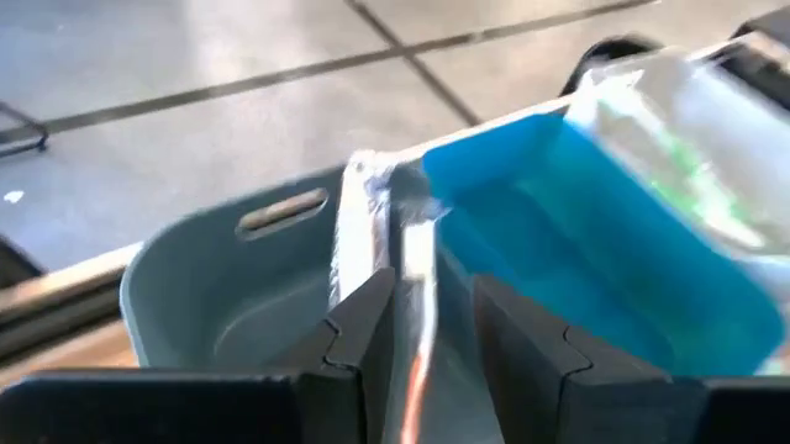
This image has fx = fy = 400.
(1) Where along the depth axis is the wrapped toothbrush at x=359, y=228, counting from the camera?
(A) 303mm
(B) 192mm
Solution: B
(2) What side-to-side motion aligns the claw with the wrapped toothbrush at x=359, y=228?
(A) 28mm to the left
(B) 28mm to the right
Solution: A
